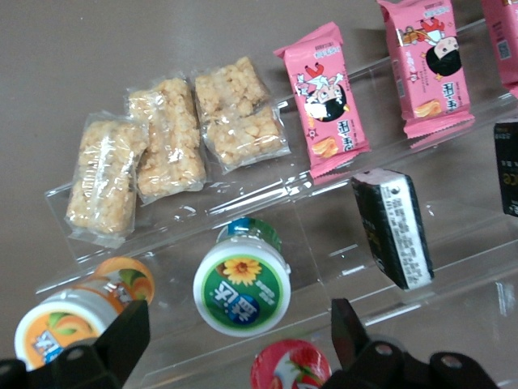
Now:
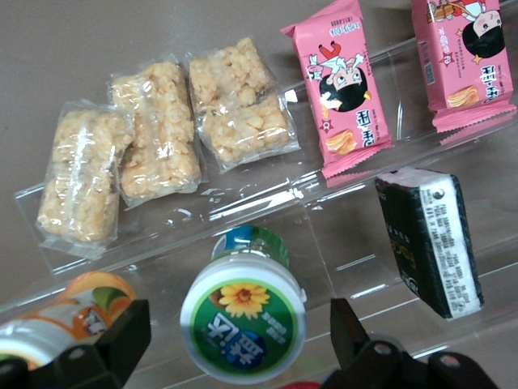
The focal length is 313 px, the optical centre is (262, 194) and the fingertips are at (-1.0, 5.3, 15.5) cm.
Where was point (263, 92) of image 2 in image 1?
[259, 105]
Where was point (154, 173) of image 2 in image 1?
[166, 174]
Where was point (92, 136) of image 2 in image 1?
[114, 143]
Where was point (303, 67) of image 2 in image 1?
[292, 84]
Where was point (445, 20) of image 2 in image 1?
[411, 45]
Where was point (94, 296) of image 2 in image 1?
[120, 275]
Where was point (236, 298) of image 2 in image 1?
[236, 269]
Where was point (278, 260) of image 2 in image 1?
[270, 244]
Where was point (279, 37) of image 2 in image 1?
[273, 55]
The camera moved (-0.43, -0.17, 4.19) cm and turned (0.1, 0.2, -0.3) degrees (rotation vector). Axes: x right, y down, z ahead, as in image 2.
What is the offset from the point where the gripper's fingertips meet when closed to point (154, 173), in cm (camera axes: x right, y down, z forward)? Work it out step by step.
In image 1: (166, 174)
Lens distortion: small
Corrected for the turn = (166, 174) rotated by (-0.1, -0.2, 0.3) degrees = (165, 174)
Disparity in x = 165 − 154 = 11 px
Pixels from centre = 165 − 262 = -97 px
Depth = (focal length × move right − pixels from centre × move ahead) ÷ disparity = (313 × (-0.43) − (-97) × 4.19) ÷ 11 = (-134.59 − (-406.43)) ÷ 11 = 271.84 ÷ 11 = 24.7 cm
Right of the camera = (x − centre x) × depth ÷ focal length = (154 − 262) × 24.7 ÷ 313 = -8.5 cm
Down from the camera = (y − centre y) × depth ÷ focal length = (173 − 194) × 24.7 ÷ 313 = -1.7 cm
From the fingertips = (right, down, depth) − fingertips = (-8.5, -1.7, 24.7) − (-1.0, 5.3, 15.5) = (-7.5, -7.0, 9.2) cm
Between the fingers? no
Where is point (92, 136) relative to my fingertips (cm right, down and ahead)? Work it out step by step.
In image 1: (114, 143)
Lens distortion: small
Corrected for the turn = (114, 143) rotated by (-0.1, -0.2, 0.3) degrees = (113, 143)
Disparity in x = 113 − 92 = 21 px
Pixels from centre = 113 − 262 = -149 px
Depth = (focal length × move right − pixels from centre × move ahead) ÷ disparity = (313 × (-0.43) − (-149) × 4.19) ÷ 21 = (-134.59 − (-624.31)) ÷ 21 = 489.72 ÷ 21 = 23.3 cm
Right of the camera ≈ -12.8 cm
Down from the camera ≈ -4.4 cm
From the fingertips = (right, down, depth) − fingertips = (-12.8, -4.4, 23.3) − (-1.0, 5.3, 15.5) = (-11.8, -9.7, 7.8) cm
Between the fingers? no
